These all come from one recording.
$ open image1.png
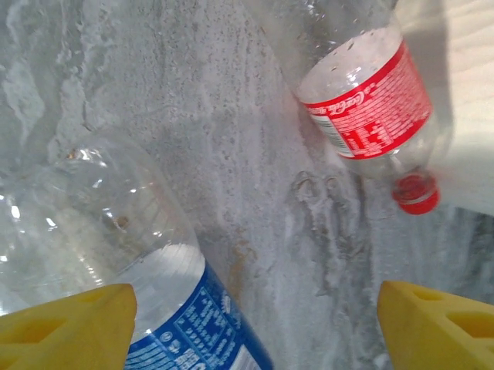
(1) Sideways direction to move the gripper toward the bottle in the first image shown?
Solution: Right
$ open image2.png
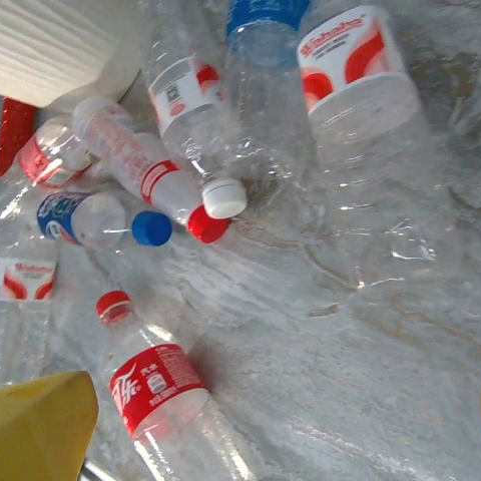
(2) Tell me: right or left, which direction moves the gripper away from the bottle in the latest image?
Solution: Right
